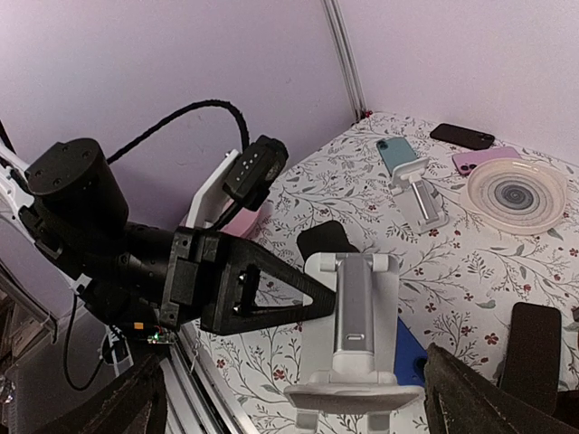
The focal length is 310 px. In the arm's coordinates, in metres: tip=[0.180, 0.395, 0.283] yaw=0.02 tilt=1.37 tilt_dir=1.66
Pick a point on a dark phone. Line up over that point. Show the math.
Dark phone: pixel (529, 379)
Where the gripper would land: below the image
Error right in the image ~ 0.179 m
Error up in the image ~ 0.029 m
Image right, in the arm's axes = (cos(yaw), sin(yaw)) = (cos(0.02), sin(0.02)) = (1.000, 0.020)
Image up, in the arm's axes = (-sin(yaw), cos(yaw)) = (-0.020, 1.000)
Move = error right * image right + error up * image up = 0.179 * (1.000, 0.020) + 0.029 * (-0.020, 1.000) = (0.178, 0.033) m
New position = tip + move = (0.180, 0.395) + (0.178, 0.033) = (0.358, 0.428) m
Length of the move = sqrt(0.178**2 + 0.033**2) = 0.181 m
Lined up before the move (within 0.02 m)? 0.181 >= 0.02, so no
